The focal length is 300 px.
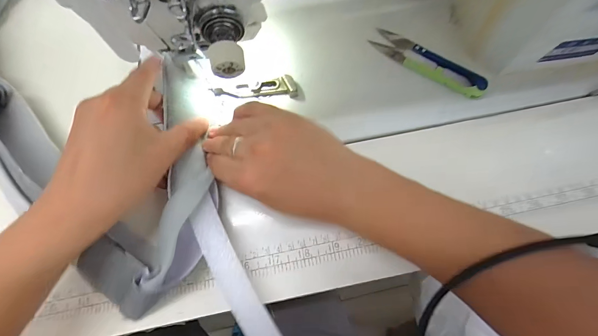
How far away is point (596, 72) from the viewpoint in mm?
313

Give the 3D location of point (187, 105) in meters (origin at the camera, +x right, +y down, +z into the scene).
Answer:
(-0.101, -0.056, 0.272)

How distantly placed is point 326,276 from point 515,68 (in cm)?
27.2

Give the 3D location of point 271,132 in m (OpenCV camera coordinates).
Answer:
(-0.019, -0.025, 0.213)

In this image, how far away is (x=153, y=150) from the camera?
0.216 metres

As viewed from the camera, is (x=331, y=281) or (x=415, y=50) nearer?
(x=331, y=281)

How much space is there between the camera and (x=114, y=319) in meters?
0.239

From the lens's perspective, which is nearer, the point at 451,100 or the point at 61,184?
the point at 61,184

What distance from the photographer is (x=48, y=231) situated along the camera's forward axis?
17.7 centimetres

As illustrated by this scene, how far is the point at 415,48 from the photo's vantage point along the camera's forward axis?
0.307 metres

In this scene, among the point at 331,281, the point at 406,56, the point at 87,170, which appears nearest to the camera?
the point at 87,170

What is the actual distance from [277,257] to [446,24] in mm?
295

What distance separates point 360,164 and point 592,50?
0.267 meters

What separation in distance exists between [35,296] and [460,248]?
27.1 cm

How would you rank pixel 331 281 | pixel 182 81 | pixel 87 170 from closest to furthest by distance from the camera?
pixel 87 170
pixel 331 281
pixel 182 81

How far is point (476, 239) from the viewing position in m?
0.202

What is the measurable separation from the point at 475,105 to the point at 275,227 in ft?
0.732

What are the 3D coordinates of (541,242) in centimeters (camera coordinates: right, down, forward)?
(15.4, 4.7, 19.2)

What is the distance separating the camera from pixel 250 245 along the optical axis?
0.846 ft

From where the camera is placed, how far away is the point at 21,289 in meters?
0.174

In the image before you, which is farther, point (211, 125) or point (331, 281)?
point (211, 125)

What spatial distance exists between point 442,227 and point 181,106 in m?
0.234

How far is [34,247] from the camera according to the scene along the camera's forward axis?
0.173m
